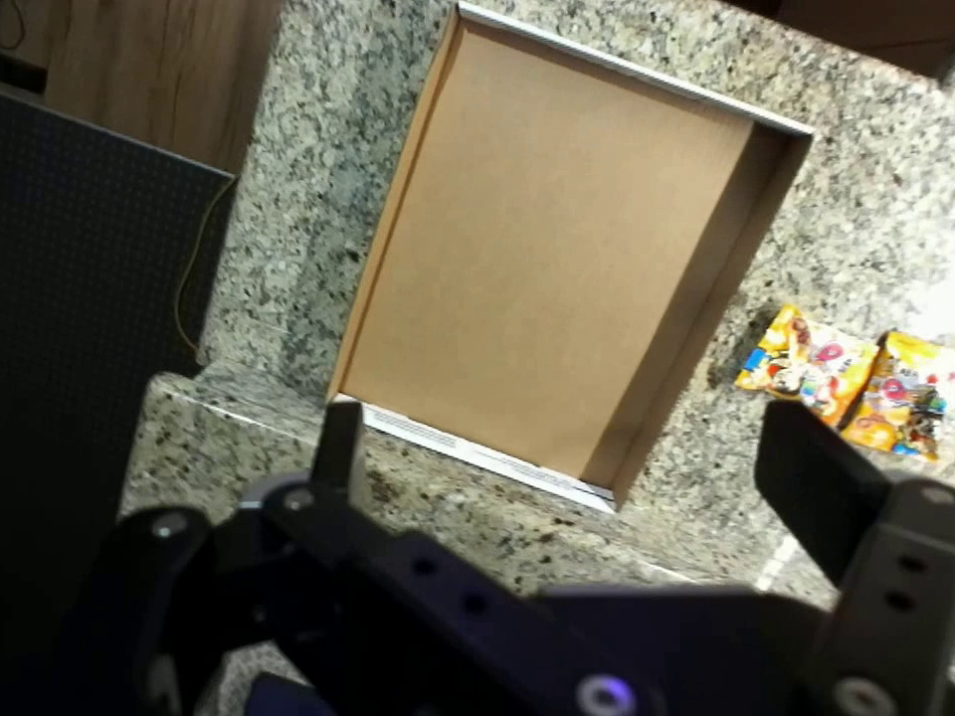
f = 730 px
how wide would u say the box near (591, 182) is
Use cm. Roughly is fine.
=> 33 cm.
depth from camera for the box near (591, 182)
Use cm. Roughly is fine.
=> 68 cm.
